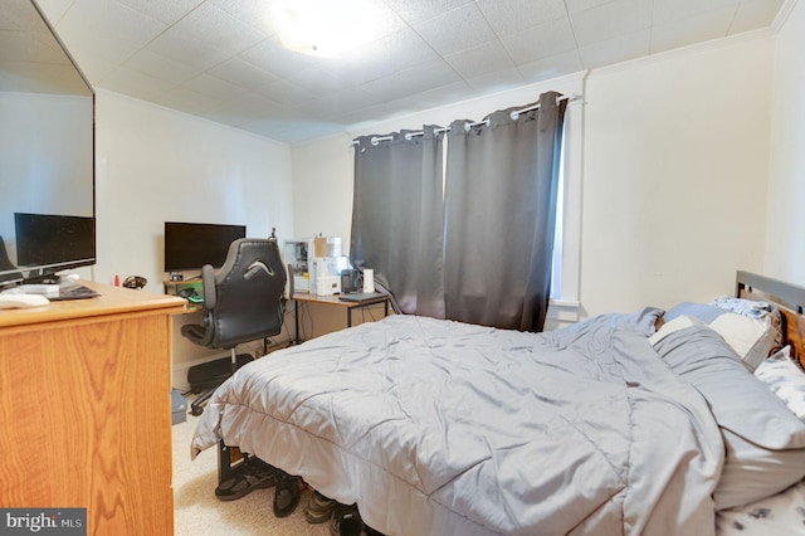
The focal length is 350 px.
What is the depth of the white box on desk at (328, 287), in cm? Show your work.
Endpoints: (312, 285), (341, 285)
True size ≈ 26.7 cm
Size in the image = 341 - 312 = 29 px
Depth = focal length * true size / size in the image = 350 * 26.7 / 29 = 322.2 cm
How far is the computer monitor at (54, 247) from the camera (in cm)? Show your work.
Endpoints: (15, 243), (95, 243)
True size ≈ 20.7 cm
Size in the image = 95 - 15 = 80 px
Depth = focal length * true size / size in the image = 350 * 20.7 / 80 = 90.6 cm
